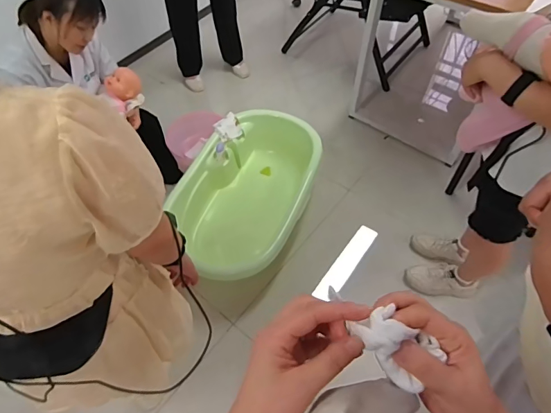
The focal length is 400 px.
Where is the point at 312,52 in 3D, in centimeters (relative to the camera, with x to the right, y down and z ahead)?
(24.8, -104.4, 269.6)

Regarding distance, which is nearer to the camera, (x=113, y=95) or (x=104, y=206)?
(x=104, y=206)

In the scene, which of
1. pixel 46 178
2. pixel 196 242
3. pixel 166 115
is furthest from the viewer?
pixel 166 115

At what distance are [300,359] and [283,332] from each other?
59mm

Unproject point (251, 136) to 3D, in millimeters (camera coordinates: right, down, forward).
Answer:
(-111, -325, 1830)

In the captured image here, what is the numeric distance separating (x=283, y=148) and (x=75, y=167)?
1.44 m

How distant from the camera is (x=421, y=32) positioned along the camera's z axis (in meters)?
2.21

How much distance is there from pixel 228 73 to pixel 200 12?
38.1cm

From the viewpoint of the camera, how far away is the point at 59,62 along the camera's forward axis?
1285mm

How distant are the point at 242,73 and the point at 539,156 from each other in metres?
1.70

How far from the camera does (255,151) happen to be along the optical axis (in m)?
1.87

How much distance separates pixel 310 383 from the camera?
328 mm

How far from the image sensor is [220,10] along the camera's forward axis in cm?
202.4

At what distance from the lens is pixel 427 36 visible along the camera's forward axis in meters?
2.33

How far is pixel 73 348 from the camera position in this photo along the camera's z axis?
638 millimetres

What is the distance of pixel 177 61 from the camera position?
2.14 m

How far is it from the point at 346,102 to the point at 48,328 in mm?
1747

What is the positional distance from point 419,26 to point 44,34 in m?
1.88

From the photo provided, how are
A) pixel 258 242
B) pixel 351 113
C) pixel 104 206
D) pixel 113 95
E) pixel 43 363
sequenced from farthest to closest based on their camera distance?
pixel 351 113, pixel 258 242, pixel 113 95, pixel 43 363, pixel 104 206

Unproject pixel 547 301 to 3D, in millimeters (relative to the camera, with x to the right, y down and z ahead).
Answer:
(269, 93, 427)

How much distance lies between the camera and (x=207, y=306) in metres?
1.45

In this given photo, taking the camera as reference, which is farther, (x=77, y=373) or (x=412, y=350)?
(x=77, y=373)

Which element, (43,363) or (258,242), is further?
(258,242)
